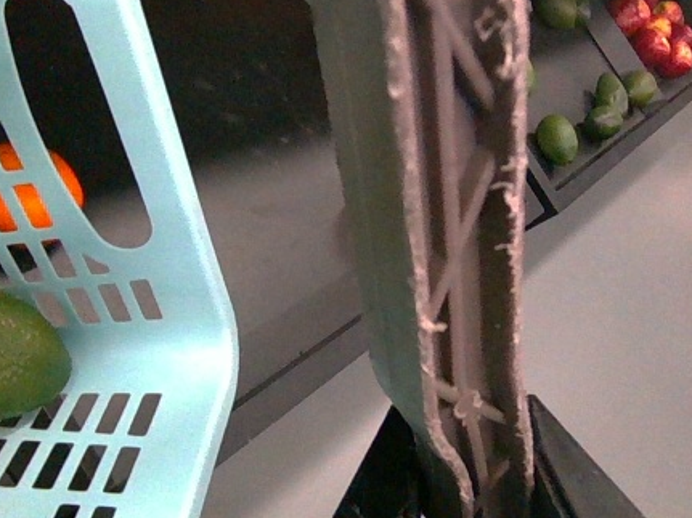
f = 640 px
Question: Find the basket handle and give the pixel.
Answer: (x=447, y=273)

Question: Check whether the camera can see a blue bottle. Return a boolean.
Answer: false

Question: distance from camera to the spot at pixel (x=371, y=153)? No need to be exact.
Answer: ~0.07 m

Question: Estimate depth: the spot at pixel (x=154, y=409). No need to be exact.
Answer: ~0.28 m

